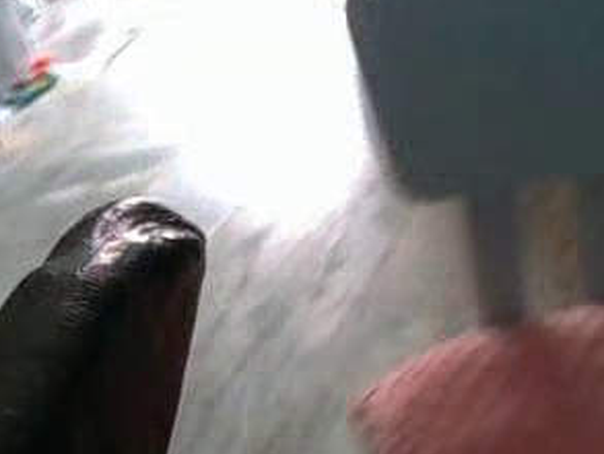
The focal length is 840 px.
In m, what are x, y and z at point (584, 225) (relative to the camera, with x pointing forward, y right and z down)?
(0.660, 0.229, -0.001)

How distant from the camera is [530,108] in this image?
60.5 centimetres

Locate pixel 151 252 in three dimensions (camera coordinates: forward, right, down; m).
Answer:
(0.092, -0.016, 0.003)

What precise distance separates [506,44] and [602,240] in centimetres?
18.8

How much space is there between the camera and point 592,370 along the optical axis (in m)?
0.590

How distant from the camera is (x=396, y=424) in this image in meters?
0.620

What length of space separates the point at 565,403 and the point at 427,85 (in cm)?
24.6

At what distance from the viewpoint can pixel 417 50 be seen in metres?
0.589

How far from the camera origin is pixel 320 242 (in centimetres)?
136.7

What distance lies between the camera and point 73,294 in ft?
0.267

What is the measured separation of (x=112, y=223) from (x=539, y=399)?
1.752 ft

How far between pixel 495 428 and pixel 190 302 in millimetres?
511

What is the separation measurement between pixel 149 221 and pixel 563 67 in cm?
54.7

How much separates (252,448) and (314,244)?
39.2 centimetres

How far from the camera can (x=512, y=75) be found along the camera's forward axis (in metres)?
0.594

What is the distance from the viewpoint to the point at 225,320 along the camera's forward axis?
49.96 inches

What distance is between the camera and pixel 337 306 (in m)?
1.243

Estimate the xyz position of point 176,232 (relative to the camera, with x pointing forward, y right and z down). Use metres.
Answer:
(0.099, -0.014, 0.001)
